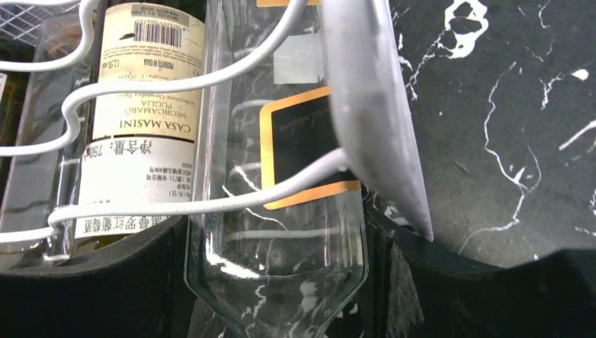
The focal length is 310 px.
Suppose the wine bottle at pixel (17, 52) stays put and the white label at pixel (135, 168) gets nudged away from it. Seen from the camera, does the white label at pixel (135, 168) slide right or left?
right
Was the camera aimed too far left to have the wine bottle at pixel (17, 52) centred?
no
Sweeping a ruler's edge top-to-bottom across the picture, which object does it meet first, the wine bottle at pixel (17, 52) or the white label at pixel (135, 168)?
the wine bottle
If the camera faces along -z, as in OpenGL, which would have the smaller z coordinate, the wine bottle at pixel (17, 52) or the white label at pixel (135, 168)?
the wine bottle
